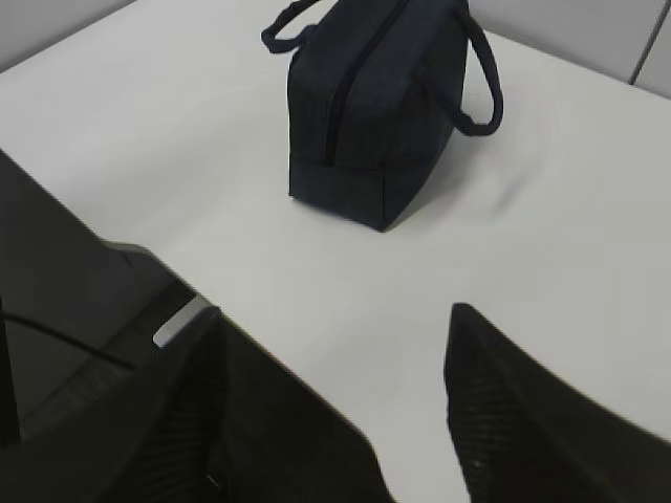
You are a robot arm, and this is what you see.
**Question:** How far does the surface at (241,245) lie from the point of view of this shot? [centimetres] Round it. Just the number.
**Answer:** 52

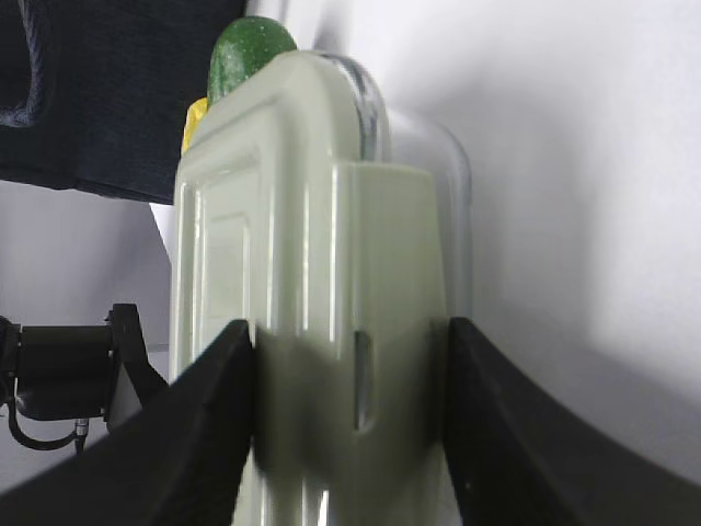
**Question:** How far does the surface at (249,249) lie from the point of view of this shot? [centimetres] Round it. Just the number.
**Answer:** 12

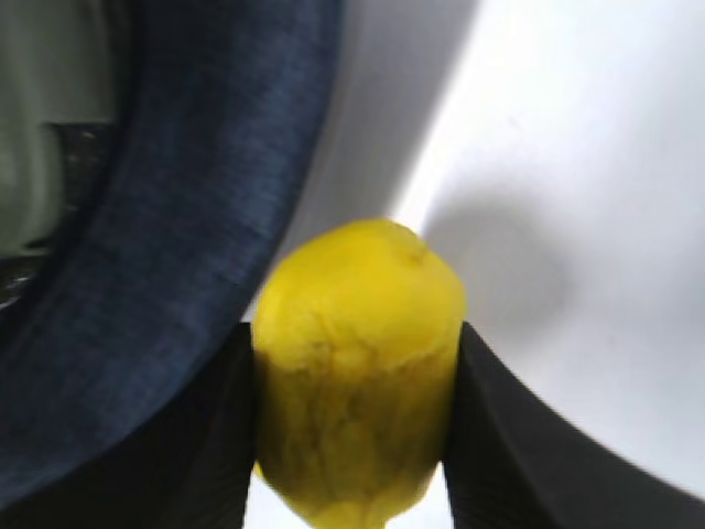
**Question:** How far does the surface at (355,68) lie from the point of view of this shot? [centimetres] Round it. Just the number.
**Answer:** 18

